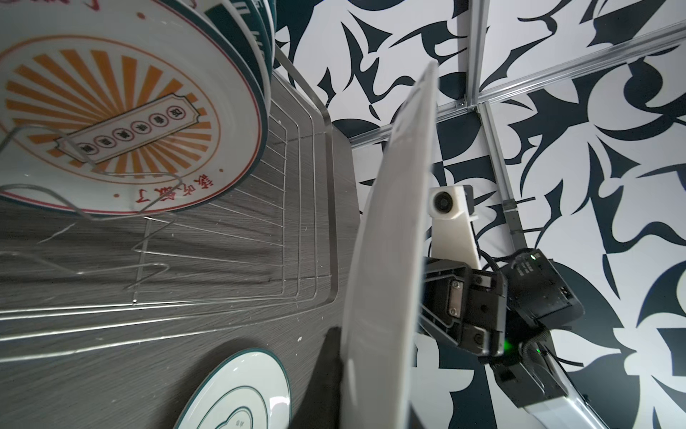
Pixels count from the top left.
Euclidean pixel (530, 189)–pixel (263, 388) (inches) ... 30.8
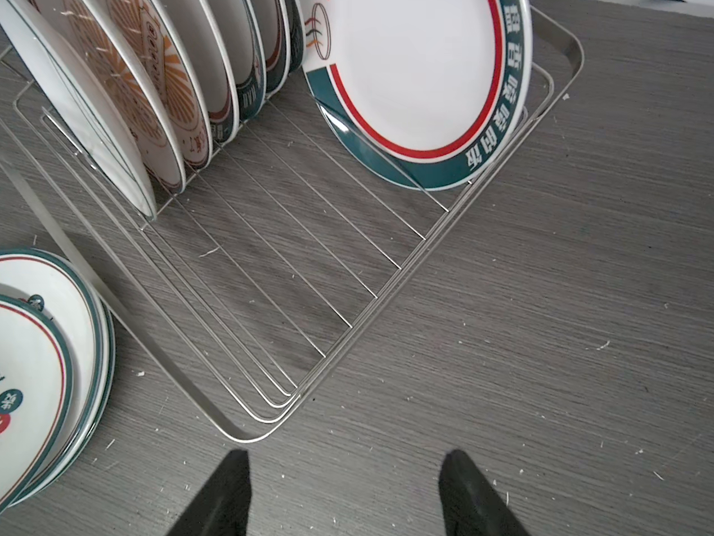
Euclidean pixel (665, 522)–pixel (138, 349) (inches) ... 17.1
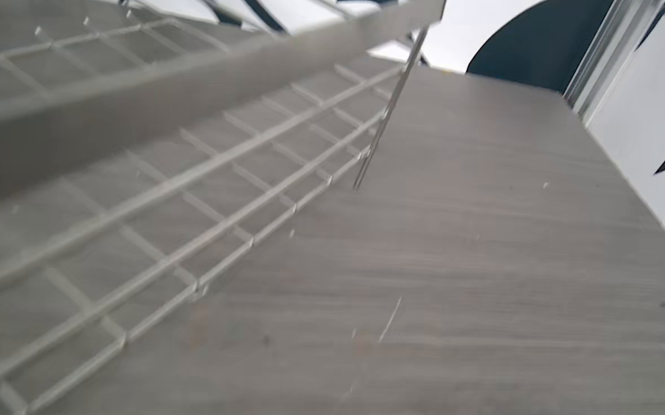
Euclidean pixel (262, 49)–pixel (319, 307) (inches) ... 4.6
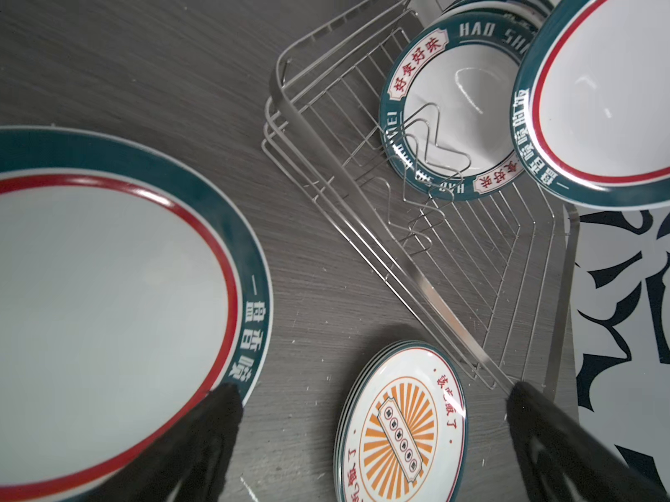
Euclidean pixel (490, 260)–pixel (488, 155) (inches) ... 8.3
